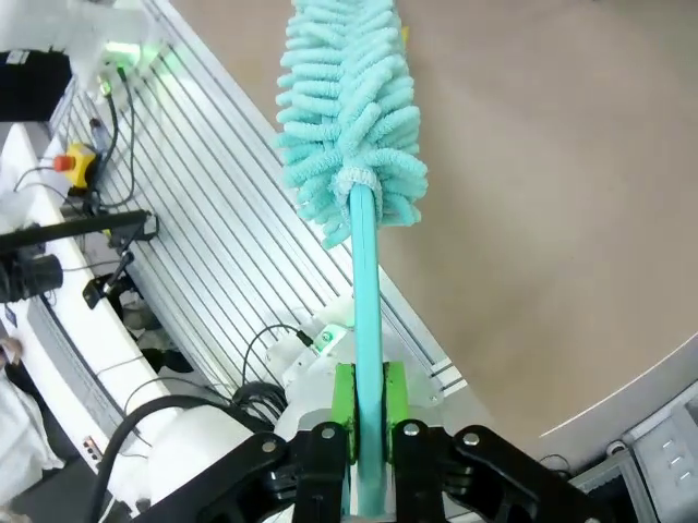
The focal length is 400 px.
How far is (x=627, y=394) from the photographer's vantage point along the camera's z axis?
112.8 centimetres

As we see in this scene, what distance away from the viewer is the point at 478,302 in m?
0.426

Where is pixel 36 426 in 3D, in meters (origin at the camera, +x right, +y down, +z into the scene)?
(-0.978, 0.492, 0.887)

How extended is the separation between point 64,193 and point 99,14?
40.0 centimetres

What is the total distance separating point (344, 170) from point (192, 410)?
0.284 metres

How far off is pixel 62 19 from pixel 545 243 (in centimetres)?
79.3

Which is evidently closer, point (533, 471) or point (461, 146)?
point (533, 471)

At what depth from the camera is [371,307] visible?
13.7 cm

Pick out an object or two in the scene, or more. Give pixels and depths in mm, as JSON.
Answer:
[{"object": "fluffy duster", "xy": [347, 98], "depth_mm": 155}]

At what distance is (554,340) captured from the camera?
0.407 meters

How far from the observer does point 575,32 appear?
1.045 feet

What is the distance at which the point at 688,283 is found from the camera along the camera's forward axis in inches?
13.29

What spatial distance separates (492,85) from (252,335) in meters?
0.563

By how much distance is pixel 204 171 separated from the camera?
652 mm

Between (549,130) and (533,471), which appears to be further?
(549,130)

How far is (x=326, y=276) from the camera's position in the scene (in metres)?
0.624

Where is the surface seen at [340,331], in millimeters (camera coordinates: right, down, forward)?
(-11, 96, 607)

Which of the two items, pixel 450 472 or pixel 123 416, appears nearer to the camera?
pixel 450 472
